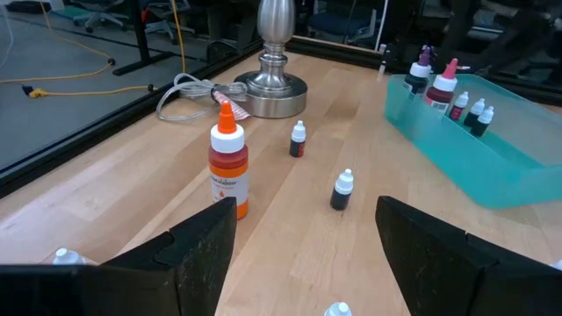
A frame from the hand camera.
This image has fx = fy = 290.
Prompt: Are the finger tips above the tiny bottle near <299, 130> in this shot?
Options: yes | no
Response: no

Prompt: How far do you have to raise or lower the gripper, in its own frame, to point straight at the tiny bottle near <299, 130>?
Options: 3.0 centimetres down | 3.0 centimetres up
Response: 3.0 centimetres down

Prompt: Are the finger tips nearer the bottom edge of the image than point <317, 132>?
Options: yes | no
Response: yes

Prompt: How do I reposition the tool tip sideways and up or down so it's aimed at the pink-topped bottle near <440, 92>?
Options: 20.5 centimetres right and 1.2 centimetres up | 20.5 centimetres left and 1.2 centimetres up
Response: 20.5 centimetres right and 1.2 centimetres up

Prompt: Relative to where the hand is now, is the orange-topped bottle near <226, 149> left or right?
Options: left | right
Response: left

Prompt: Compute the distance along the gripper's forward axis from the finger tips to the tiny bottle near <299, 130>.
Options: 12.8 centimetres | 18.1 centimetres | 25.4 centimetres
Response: 25.4 centimetres

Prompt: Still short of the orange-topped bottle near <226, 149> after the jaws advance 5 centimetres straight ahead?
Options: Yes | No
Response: Yes

